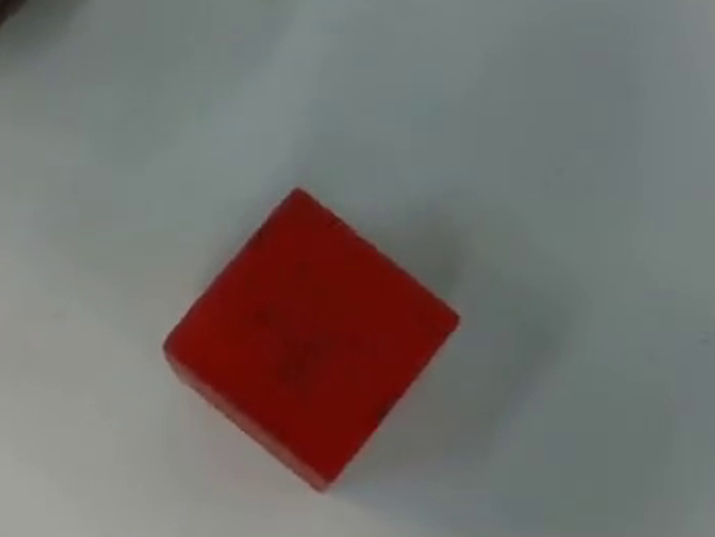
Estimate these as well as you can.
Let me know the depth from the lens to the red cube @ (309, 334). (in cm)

28.5 centimeters

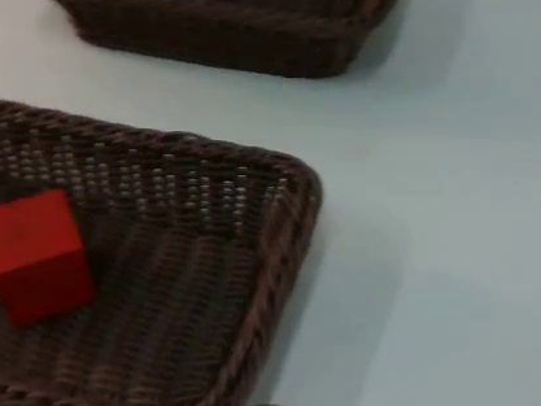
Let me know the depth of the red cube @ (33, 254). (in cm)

43.8 centimeters

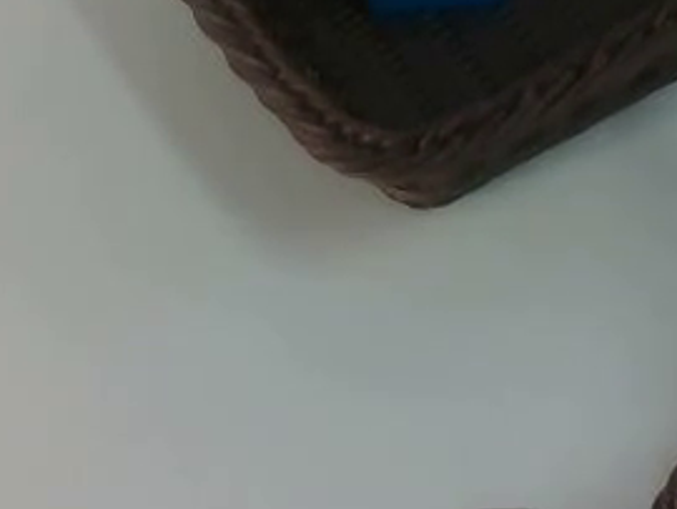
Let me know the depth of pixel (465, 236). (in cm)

53.4 centimeters

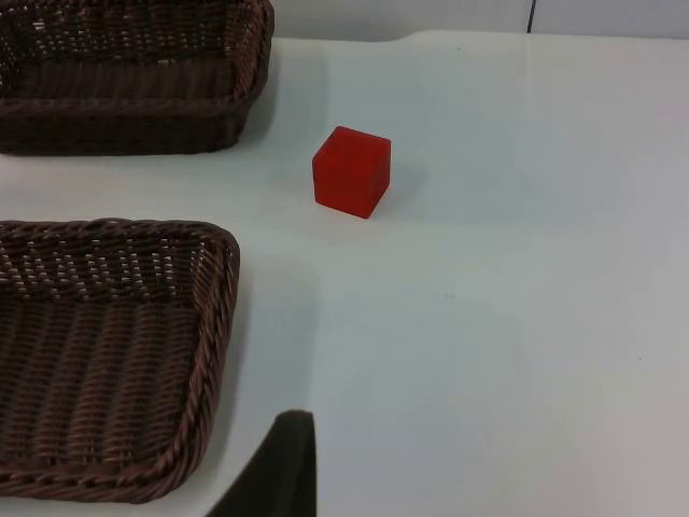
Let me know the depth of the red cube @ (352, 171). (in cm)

51.1 centimeters

